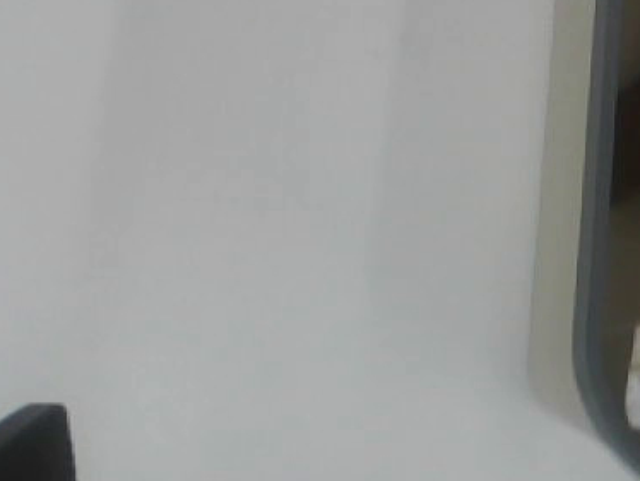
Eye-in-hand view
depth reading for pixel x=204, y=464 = 449 millimetres
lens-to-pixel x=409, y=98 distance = 477 millimetres
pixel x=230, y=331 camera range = 461 millimetres
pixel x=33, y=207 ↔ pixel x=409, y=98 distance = 214 millimetres
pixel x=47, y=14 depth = 503 millimetres
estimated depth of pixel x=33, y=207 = 482 millimetres
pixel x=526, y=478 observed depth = 433 millimetres
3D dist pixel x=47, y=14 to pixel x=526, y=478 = 367 millimetres
